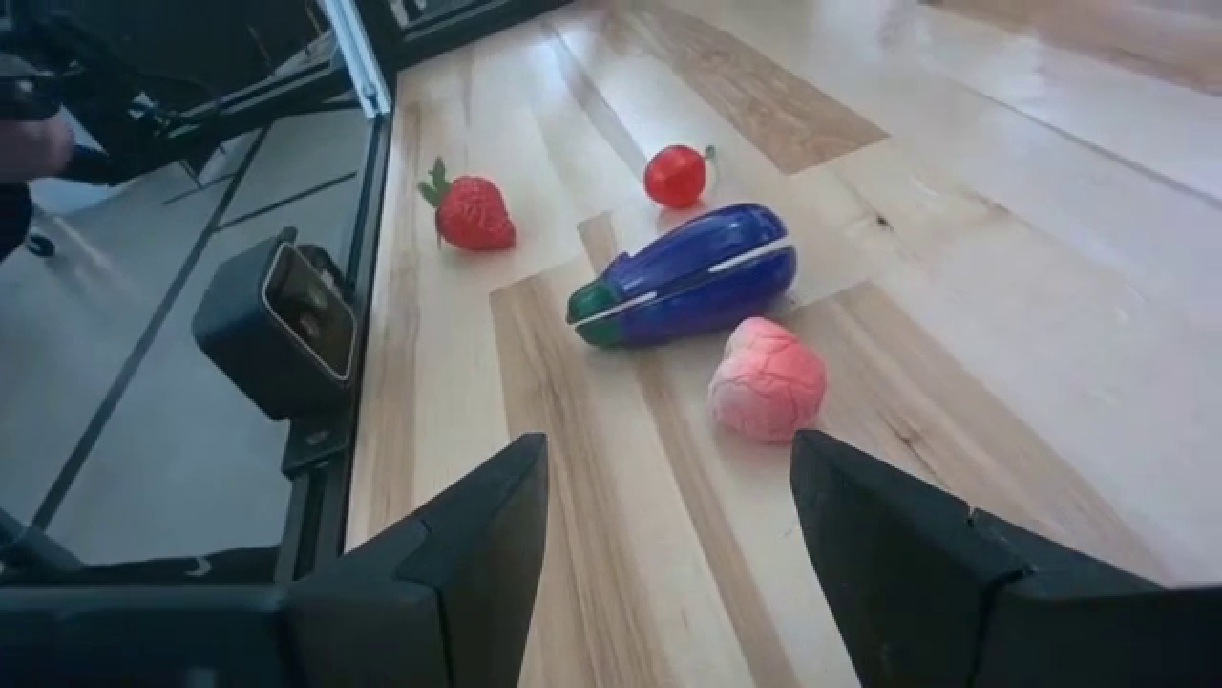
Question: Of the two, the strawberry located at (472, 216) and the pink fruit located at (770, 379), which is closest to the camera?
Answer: the pink fruit

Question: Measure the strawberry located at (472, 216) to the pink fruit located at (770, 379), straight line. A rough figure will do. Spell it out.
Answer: sixteen centimetres

